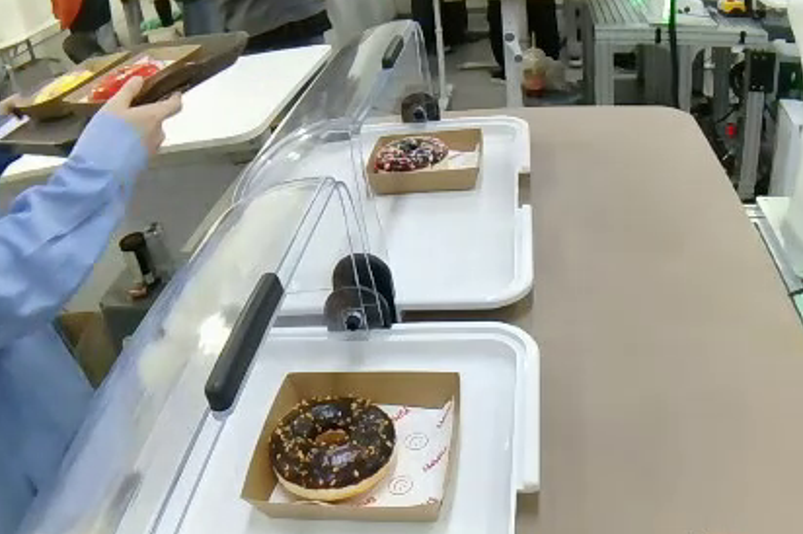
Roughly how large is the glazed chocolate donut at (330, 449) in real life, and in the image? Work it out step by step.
Real size ≈ 8.9 cm
Opposite edges: (269, 450), (392, 450)
Apparent size = 392 - 269 = 123 px
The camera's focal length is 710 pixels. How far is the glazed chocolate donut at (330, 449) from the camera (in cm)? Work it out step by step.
Distance = focal length × real size / apparent size = 710 × 8.9 / 123 = 51.4 cm
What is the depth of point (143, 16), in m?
4.139
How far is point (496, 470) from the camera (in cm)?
50.0
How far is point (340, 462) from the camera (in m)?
0.485
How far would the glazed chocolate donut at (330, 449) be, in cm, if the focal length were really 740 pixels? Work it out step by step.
Distance = focal length × real size / apparent size = 740 × 8.9 / 123 = 53.5 cm
